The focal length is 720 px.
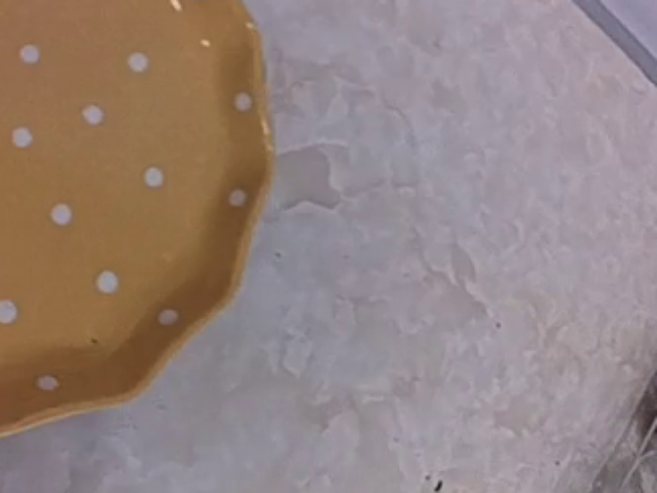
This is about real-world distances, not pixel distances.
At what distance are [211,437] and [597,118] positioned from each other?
334 mm

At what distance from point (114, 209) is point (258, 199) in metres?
0.052

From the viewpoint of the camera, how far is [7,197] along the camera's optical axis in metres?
0.211

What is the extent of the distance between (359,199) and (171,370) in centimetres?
12.0

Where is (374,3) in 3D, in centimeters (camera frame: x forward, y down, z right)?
(33.9, -11.9, 2.3)

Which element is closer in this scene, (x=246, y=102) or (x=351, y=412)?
(x=246, y=102)

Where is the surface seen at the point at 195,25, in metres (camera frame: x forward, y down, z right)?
(0.254, -0.082, -0.049)

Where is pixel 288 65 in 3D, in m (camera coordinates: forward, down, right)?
(0.311, -0.080, -0.017)

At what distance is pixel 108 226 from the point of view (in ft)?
0.769

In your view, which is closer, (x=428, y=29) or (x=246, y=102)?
(x=246, y=102)

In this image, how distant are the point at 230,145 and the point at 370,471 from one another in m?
0.182

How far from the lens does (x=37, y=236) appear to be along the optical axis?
21.8 centimetres

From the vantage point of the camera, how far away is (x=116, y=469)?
0.267 metres

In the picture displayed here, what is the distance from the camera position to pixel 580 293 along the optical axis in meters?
0.454

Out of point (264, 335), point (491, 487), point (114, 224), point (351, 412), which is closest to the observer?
point (114, 224)

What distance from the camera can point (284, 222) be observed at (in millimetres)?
312

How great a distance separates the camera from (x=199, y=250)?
0.254m

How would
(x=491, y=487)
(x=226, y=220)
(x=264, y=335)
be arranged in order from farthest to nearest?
(x=491, y=487) → (x=264, y=335) → (x=226, y=220)

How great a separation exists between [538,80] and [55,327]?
32.1 centimetres

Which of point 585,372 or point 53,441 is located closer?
point 53,441

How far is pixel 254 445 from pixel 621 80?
1.201 feet

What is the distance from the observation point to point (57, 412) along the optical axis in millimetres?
206

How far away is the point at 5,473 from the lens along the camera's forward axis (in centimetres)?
24.0
